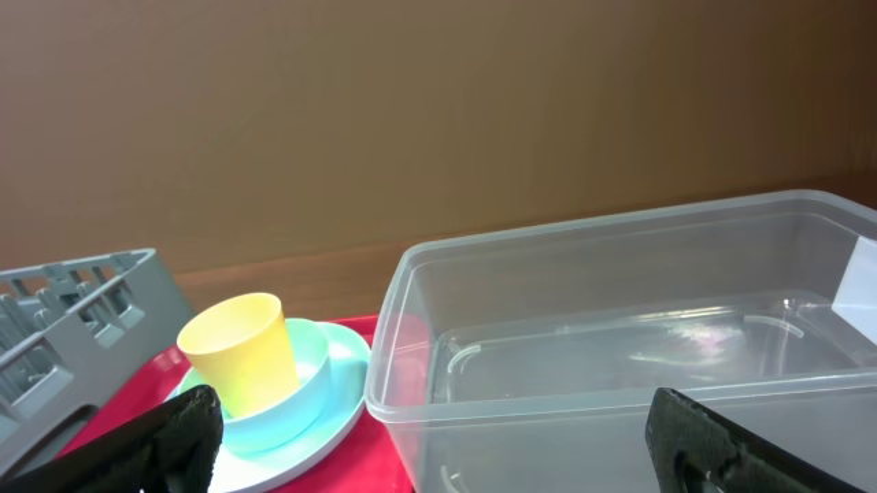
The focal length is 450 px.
In the left-right direction, how far is the light blue plate at <254, 473> from the fingers? Use a full sentence. Answer: The side-to-side move that centers the gripper on the light blue plate at <254, 473> is 5.0 inches to the left.
In this camera frame, is the light blue plate at <254, 473> above or below where the gripper is pointing, i.e. should it move up or down? Use a full sentence. Answer: To aim directly at the light blue plate at <254, 473>, the end effector must shift, in its own camera frame, down.
how far ahead of the gripper tips is the light blue plate at <254, 473> along its axis
Use a full sentence. Answer: To be level with the light blue plate at <254, 473>, the gripper must still advance 5.7 inches.
